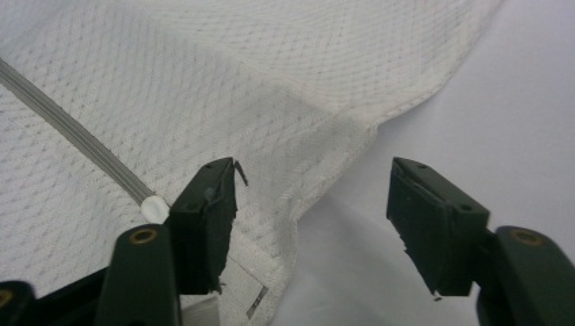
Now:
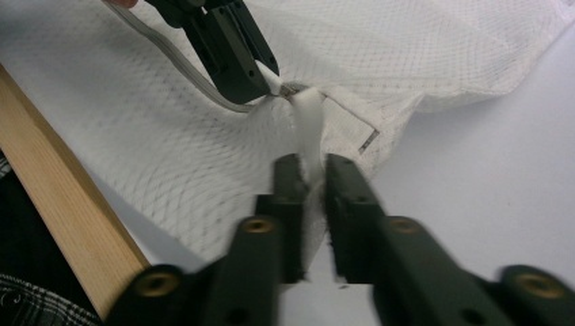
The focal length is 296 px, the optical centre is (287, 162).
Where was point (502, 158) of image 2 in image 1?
[467, 147]
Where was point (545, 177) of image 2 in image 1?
[530, 162]
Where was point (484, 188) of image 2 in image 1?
hidden
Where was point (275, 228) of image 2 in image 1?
on the gripper
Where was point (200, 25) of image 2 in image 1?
moved
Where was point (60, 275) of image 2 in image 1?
out of view
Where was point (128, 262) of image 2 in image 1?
out of view
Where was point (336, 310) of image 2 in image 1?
out of view
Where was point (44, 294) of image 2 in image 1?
out of view
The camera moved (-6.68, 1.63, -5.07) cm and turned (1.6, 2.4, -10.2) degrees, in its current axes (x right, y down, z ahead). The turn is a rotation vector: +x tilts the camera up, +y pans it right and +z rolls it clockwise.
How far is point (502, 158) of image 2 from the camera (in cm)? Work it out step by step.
Match in image 1: (467, 147)
Lens distortion: small
With the camera's turn undone = (467, 147) rotated by (-1.6, -2.4, 10.2) degrees = (450, 186)
Parallax in x = 450 - 502 = -52 px
Pixels from centre = 450 - 287 = 163 px
Depth = (focal length × move right - pixels from centre × move ahead) / parallax = (296 × (-6.68) - 163 × (-5.07)) / (-52) = (-1977.28 - (-826.41)) / (-52) = -1150.87 / (-52) = 22.1 cm
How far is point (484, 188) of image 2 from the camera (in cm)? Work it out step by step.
Match in image 1: hidden, so can't triangulate
Depth by eye ≈ 20.2 cm
